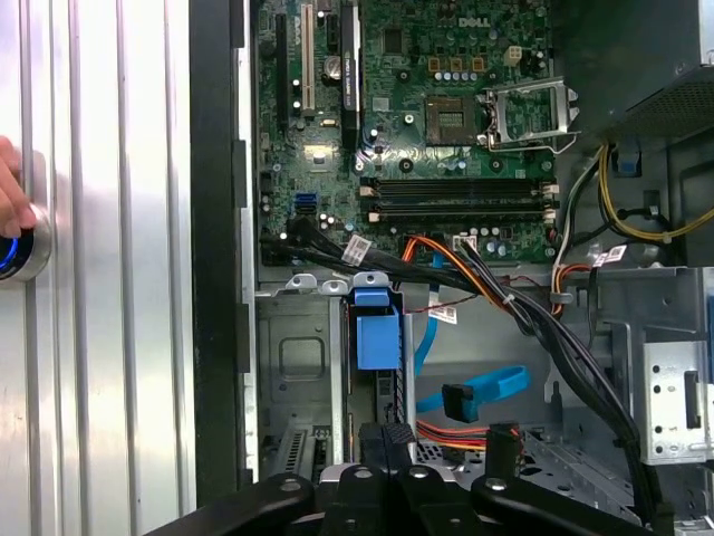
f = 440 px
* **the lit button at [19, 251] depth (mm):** 341
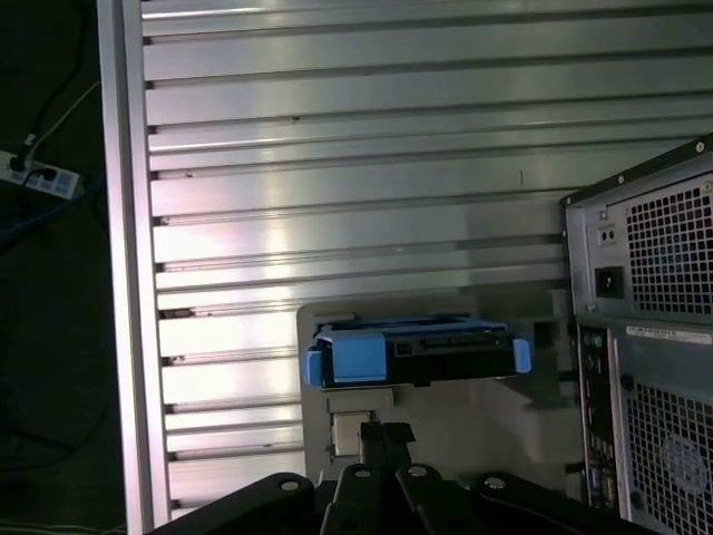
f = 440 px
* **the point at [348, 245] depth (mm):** 382
